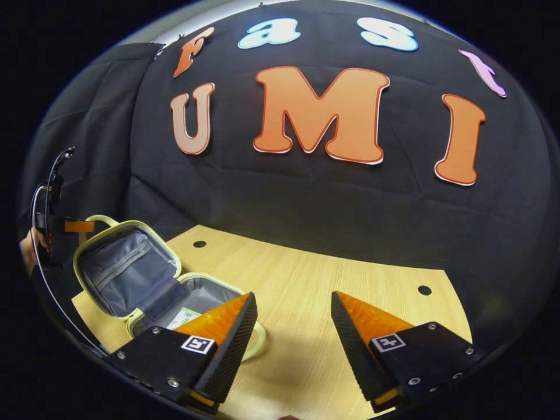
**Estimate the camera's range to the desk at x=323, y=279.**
~51.9 cm.

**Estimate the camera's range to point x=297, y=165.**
~52.1 cm.

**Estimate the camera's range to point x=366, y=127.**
~41.2 cm.

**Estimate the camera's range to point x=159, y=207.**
~75.2 cm.

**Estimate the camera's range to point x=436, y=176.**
~39.1 cm.

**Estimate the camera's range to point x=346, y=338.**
~8.7 cm.

